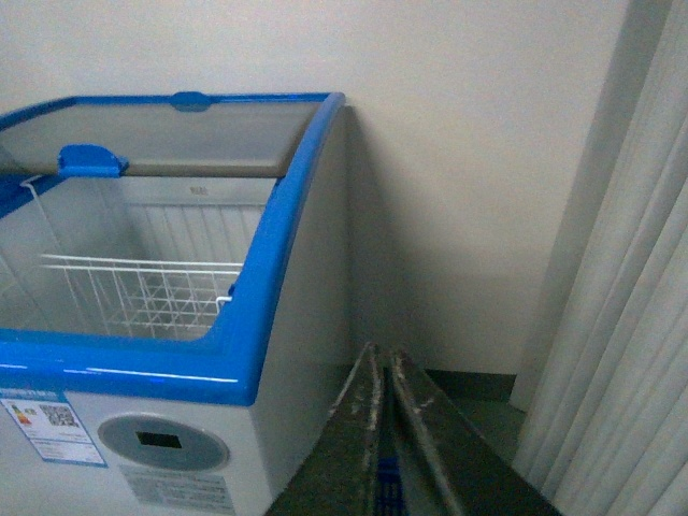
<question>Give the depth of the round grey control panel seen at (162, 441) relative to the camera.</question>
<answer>approx. 0.340 m</answer>
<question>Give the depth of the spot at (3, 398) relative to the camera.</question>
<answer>approx. 0.339 m</answer>
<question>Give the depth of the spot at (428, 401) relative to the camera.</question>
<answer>approx. 0.075 m</answer>
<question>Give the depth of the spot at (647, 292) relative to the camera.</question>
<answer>approx. 0.501 m</answer>
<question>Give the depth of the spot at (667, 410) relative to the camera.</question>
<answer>approx. 0.460 m</answer>
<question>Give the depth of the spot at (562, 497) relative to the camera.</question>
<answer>approx. 0.716 m</answer>
